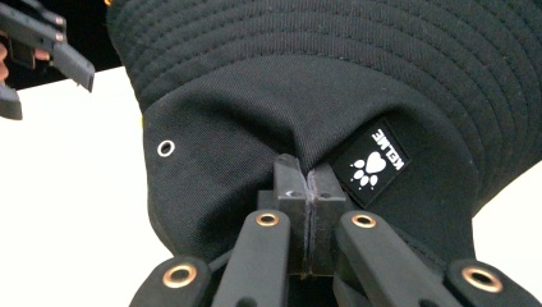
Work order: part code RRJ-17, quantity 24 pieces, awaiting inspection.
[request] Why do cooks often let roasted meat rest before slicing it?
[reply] Resting helps the meat keep more of its juices when it is cut.
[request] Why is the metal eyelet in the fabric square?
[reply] It's round, not square.
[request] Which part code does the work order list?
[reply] The work order lists part code RRJ-17.
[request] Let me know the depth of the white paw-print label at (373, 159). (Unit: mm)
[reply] Roughly 115 mm from the viewpoint.
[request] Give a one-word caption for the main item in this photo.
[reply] Hat
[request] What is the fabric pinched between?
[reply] The black gripper jaws.
